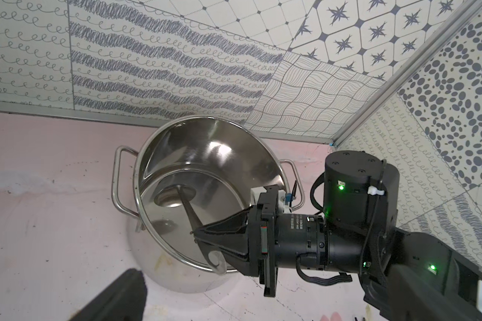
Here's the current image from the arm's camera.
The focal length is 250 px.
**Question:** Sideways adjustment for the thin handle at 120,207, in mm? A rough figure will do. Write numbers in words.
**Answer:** left by one hundred eighty-one millimetres

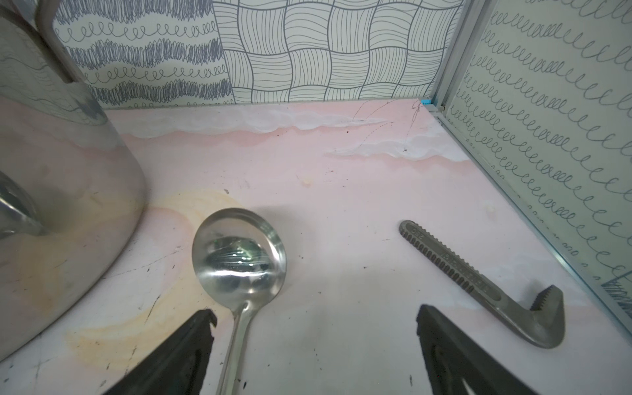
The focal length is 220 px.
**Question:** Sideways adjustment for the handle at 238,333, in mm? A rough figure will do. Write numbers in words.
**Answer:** left by fifty-four millimetres

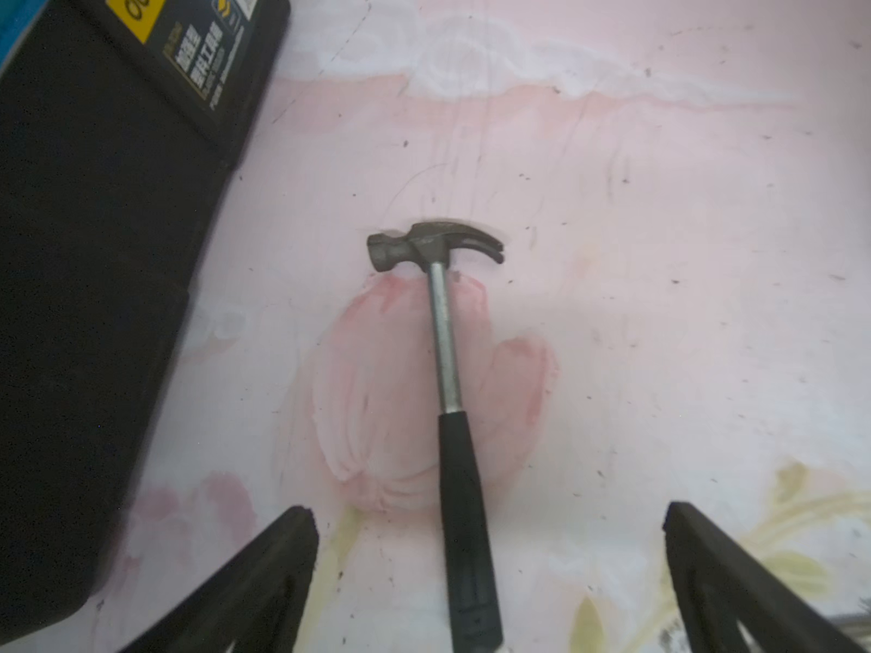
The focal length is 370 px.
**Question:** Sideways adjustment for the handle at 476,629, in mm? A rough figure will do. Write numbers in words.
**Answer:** left by five millimetres

